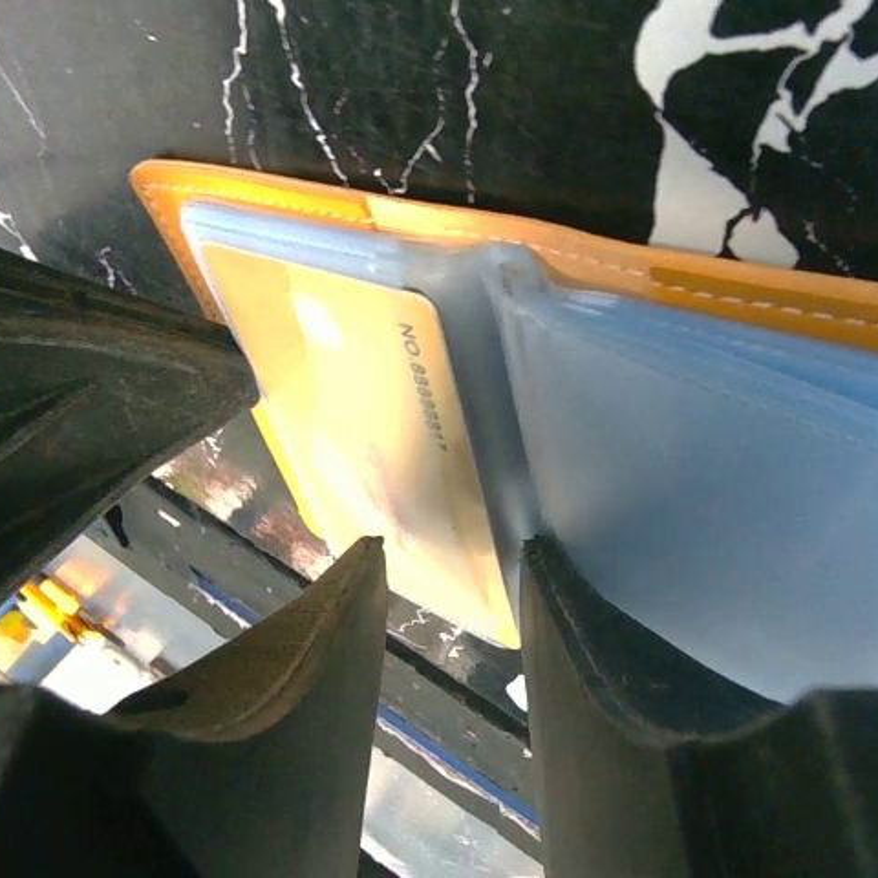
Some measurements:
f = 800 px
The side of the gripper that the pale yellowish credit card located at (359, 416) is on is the left.
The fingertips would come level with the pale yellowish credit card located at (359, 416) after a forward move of 0.015 metres.
